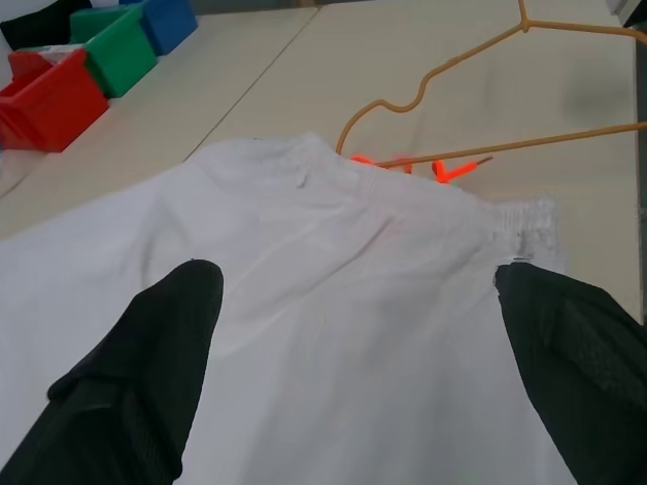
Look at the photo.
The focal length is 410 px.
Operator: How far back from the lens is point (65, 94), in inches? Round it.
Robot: 18 inches.
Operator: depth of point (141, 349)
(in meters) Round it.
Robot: 0.06 meters.
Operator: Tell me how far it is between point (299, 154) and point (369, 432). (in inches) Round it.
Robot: 8 inches.
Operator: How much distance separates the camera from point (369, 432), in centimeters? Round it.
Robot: 20 centimeters.
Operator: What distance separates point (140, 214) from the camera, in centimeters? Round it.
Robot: 33 centimeters.
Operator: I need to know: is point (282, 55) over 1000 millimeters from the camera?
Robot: No.
